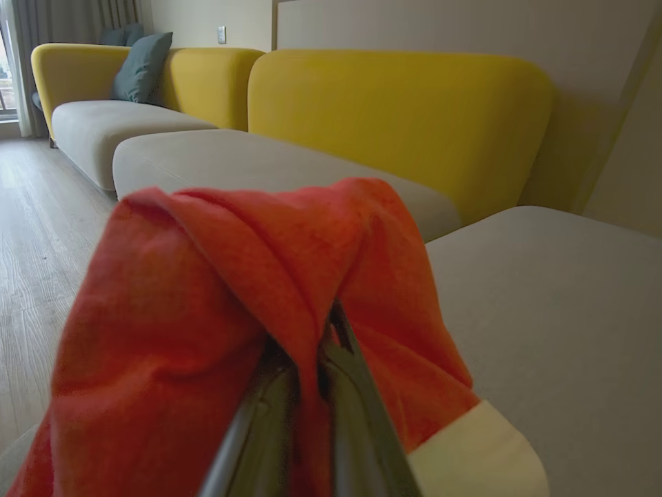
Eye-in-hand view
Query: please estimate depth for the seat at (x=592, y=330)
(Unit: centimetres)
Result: Roughly 39.5 cm
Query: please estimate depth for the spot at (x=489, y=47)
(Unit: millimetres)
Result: Roughly 1107 mm
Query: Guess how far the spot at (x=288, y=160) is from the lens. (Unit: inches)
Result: Roughly 38.3 in
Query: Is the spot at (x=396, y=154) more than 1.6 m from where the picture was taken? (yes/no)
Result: No
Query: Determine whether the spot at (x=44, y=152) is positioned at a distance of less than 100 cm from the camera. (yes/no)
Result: No
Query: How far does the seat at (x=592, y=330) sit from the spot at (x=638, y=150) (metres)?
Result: Roughly 0.897 m
